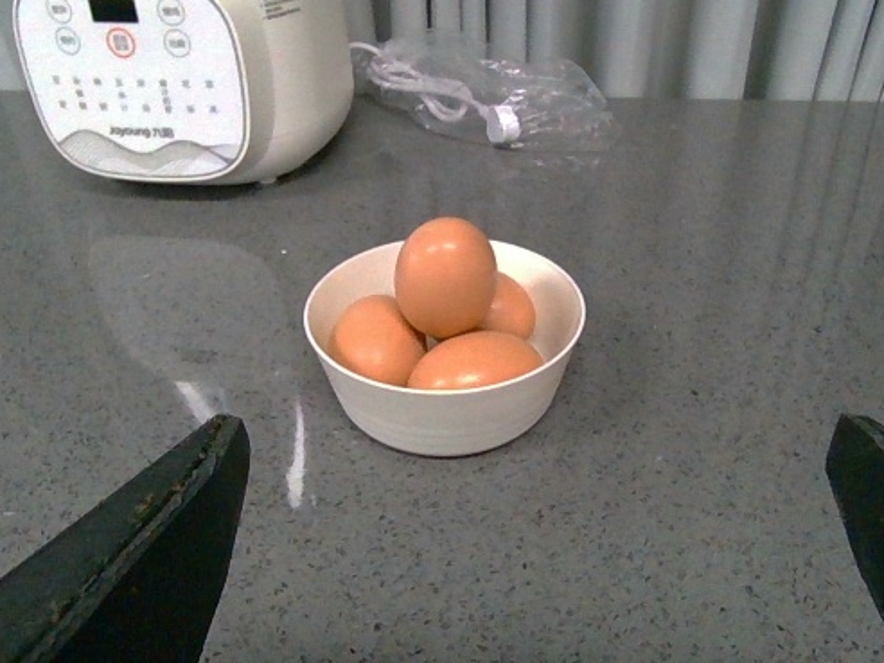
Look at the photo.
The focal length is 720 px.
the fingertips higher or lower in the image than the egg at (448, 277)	lower
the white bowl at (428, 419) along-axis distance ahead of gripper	13.1cm
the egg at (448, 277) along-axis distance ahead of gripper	16.8cm
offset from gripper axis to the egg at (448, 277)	left: 1.6cm, down: 7.3cm
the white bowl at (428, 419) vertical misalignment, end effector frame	down: 11.3cm
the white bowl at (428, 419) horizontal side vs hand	left
